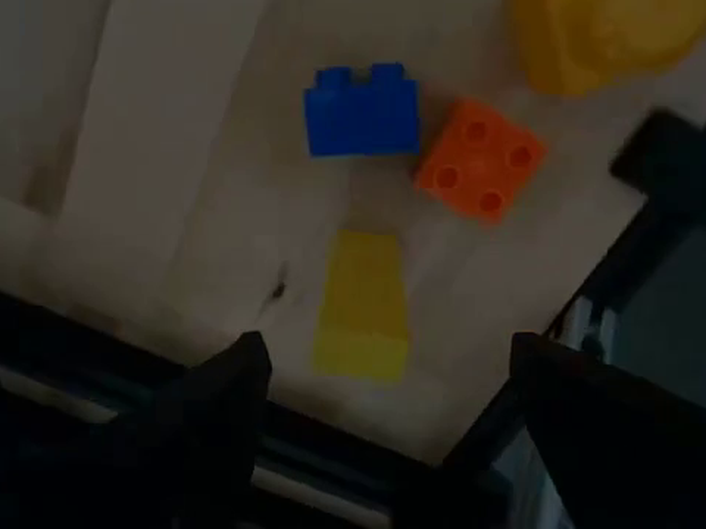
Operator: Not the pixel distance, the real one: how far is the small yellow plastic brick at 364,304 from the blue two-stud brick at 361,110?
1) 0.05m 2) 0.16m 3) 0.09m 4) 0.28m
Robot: 1) 0.05m
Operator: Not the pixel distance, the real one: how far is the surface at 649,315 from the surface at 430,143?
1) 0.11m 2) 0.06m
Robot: 1) 0.11m
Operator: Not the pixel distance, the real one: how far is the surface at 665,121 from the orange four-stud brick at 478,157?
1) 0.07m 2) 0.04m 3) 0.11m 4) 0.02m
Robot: 1) 0.07m
